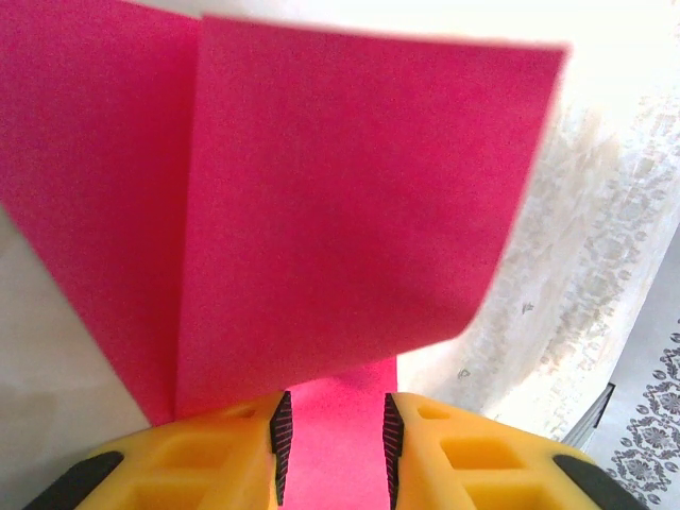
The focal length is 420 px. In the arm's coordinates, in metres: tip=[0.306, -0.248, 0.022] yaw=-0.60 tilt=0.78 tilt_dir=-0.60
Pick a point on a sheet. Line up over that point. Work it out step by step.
Sheet: at (351, 202)
Where the gripper would land: (311, 391)
Gap right in the picture ≈ 0.011 m
Gap up in the picture ≈ 0.045 m
Picture right, in the arm's axes = (cos(yaw), sin(yaw)) = (cos(-0.60), sin(-0.60)) = (0.825, -0.565)
Picture up, in the arm's axes = (-sin(yaw), cos(yaw)) = (0.565, 0.825)
Move = gap right · picture right + gap up · picture up = 0.011 · (0.825, -0.565) + 0.045 · (0.565, 0.825) = (0.034, 0.031) m
Goal = tip + move = (0.306, -0.248) + (0.034, 0.031) = (0.340, -0.217) m
Distance to move = √(0.034² + 0.031²) = 0.046 m
Lined up before moving (within 0.02 m)? 0.046 ≥ 0.02, so no
